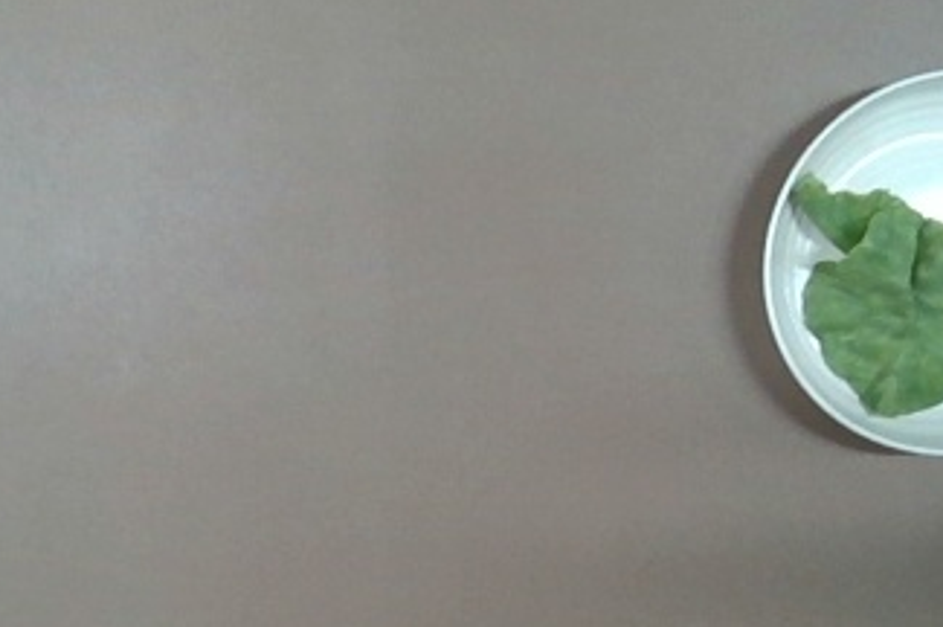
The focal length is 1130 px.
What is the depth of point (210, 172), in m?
0.61
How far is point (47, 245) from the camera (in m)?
0.62
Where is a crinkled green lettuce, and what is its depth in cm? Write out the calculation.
Position in the image: (909, 314)
Edge pixels: (894, 196), (915, 409)
Size in the image = √((915 − 894)² + (409 − 196)²) = 214 px
Actual size ≈ 11.3 cm
Distance from the camera = focal length × actual size ÷ size in the image = 1130 × 11.3 ÷ 214 = 59.7 cm
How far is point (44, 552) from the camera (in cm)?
64.0
